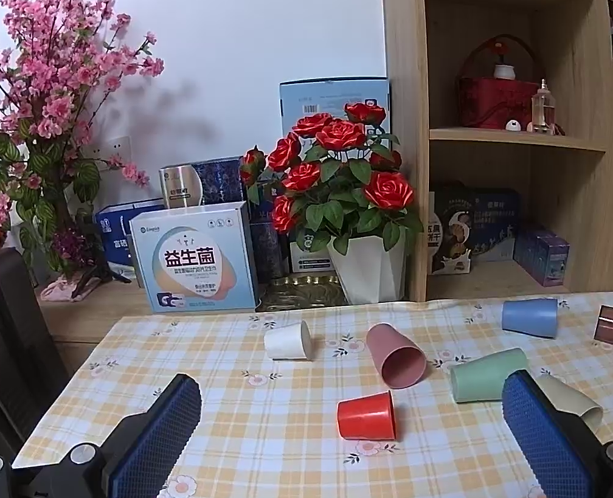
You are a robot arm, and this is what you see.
How far into the scene is the surface at (37, 344), counting from the camera? No need to be exact.
Approximately 28 inches.
How far into the scene is the surface at (155, 189), counting from the camera? No need to be exact.
Approximately 42 inches.
How far into the scene is the surface at (138, 390), counting from the camera? No need to be exact.
Approximately 22 inches.
How far into the scene is the surface at (539, 354), counting from the camera? No need to be exact.
Approximately 21 inches.
